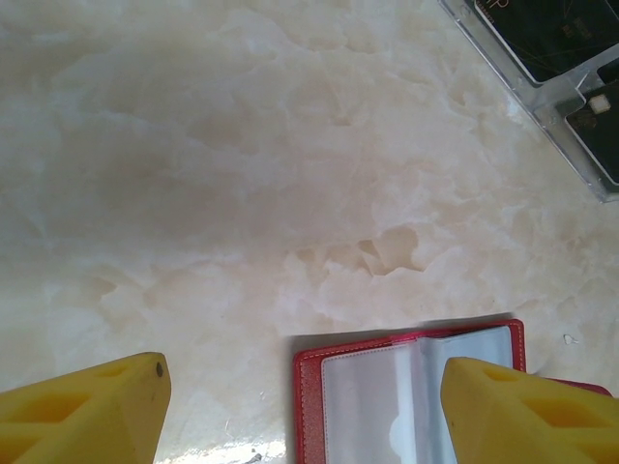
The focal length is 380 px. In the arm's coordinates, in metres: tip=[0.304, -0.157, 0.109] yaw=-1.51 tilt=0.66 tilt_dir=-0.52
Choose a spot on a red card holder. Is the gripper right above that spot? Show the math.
Red card holder: pixel (308, 362)
Going straight down, the gripper lands at: (225, 321)
Offset right in the image ~ 0.040 m
Offset up in the image ~ -0.020 m
Image right, in the arm's axes = (cos(yaw), sin(yaw)) = (cos(-1.51), sin(-1.51)) = (0.061, -0.998)
Image up, in the arm's axes = (-sin(yaw), cos(yaw)) = (0.998, 0.061)
Move = offset right * image right + offset up * image up = 0.040 * (0.061, -0.998) + (-0.020) * (0.998, 0.061) = (-0.018, -0.041) m
Target = tip + move = (0.304, -0.157) + (-0.018, -0.041) = (0.286, -0.198) m
Length of the move = sqrt((-0.018)**2 + (-0.041)**2) = 0.045 m
Lined up (within 0.02 m)? 0.045 >= 0.02, so no
